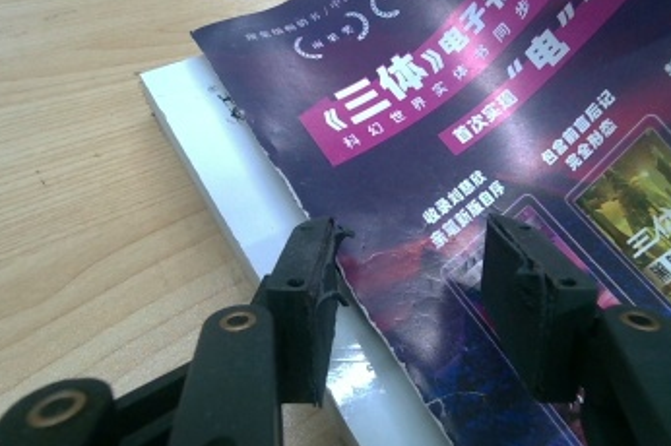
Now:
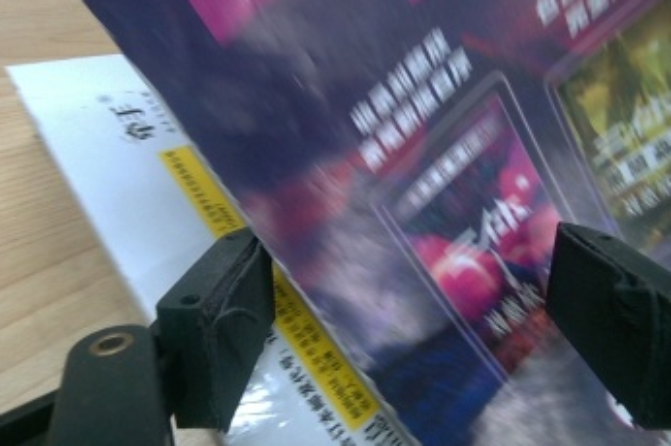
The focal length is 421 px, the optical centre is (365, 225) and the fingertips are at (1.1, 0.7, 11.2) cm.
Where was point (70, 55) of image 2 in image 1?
[178, 45]
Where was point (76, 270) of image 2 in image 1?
[189, 229]
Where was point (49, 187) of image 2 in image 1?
[164, 158]
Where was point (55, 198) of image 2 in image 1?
[169, 168]
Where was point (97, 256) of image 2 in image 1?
[205, 218]
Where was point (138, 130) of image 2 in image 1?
[239, 113]
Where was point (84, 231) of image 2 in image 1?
[194, 196]
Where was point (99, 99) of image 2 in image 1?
[209, 89]
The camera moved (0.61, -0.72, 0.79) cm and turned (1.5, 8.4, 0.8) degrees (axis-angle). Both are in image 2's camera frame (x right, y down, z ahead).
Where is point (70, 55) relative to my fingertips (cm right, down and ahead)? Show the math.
In image 1: (178, 45)
Lens distortion: small
Without the rotation = (178, 45) rotated by (-1.5, -8.4, -0.8) degrees = (98, 47)
Parallax in x = 98 - 70 = 28 px
Pixels from centre = 98 - 365 = -267 px
Depth = (focal length * move right - pixels from centre * move ahead) / parallax = (421 * 0.61 - (-267) * 0.79) / 28 = (256.81 - (-210.93)) / 28 = 467.74 / 28 = 16.7 cm
Right of the camera ≈ -11.8 cm
Down from the camera ≈ -6.9 cm
Offset = (right, down, depth) - fingertips = (-11.8, -6.9, 16.7) - (1.1, 0.7, 11.2) = (-12.9, -7.6, 5.5) cm
If I closed now, would that point be between the fingertips? no
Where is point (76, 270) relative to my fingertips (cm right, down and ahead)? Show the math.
In image 1: (189, 229)
Lens distortion: small, but there's too little parallax to triangulate reliably
Estimated depth ≈ 12.1 cm
Right of the camera = (x - centre x) * depth / focal length = (76 - 365) * 12.1 / 421 = -8.3 cm
Down from the camera = (y - centre y) * depth / focal length = (270 - 225) * 12.1 / 421 = 1.3 cm
Offset = (right, down, depth) - fingertips = (-8.3, 1.3, 12.1) - (1.1, 0.7, 11.2) = (-9.4, 0.6, 0.9) cm
If I closed now, would that point be between the fingertips? no
